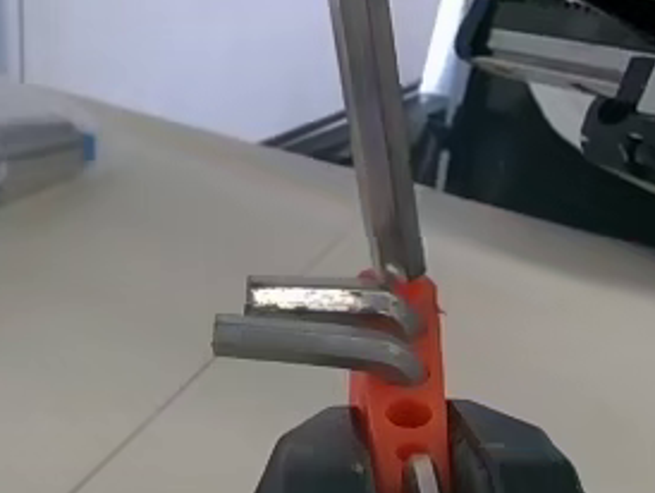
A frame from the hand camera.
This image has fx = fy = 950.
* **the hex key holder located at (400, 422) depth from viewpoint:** 8.9 cm
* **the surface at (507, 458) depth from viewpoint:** 7.9 cm
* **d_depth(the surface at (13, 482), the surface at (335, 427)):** 28.3 cm
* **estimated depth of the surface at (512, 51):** 14.8 cm
